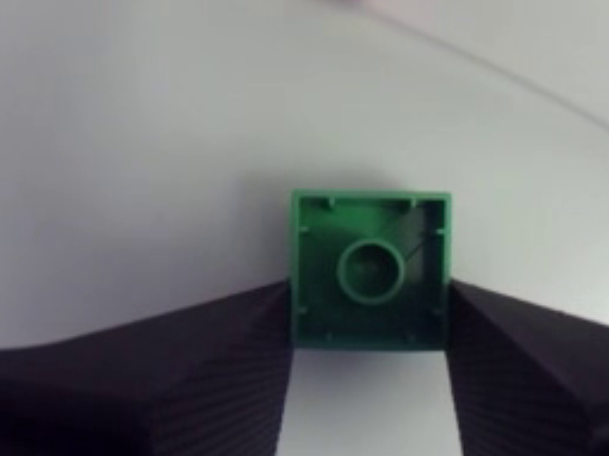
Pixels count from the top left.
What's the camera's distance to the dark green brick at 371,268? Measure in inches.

4.1 inches

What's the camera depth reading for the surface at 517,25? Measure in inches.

5.0 inches

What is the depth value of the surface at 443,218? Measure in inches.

4.0 inches

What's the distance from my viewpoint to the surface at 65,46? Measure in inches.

5.4 inches

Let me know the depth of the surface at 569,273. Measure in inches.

4.8 inches

